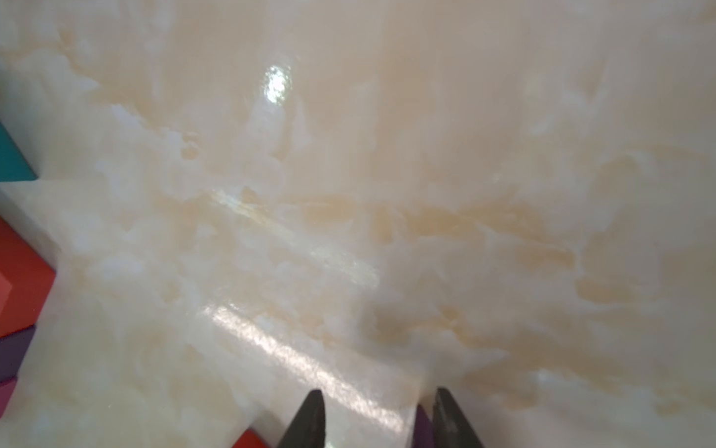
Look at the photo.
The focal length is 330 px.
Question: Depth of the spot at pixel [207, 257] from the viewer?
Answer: Estimated at 12.6 centimeters.

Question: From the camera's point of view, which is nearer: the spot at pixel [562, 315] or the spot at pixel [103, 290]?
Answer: Pretty sure it's the spot at pixel [562, 315].

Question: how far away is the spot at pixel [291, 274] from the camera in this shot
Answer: It's about 11.7 centimeters away.

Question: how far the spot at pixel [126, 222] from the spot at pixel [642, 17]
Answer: 17.7 centimeters or so.

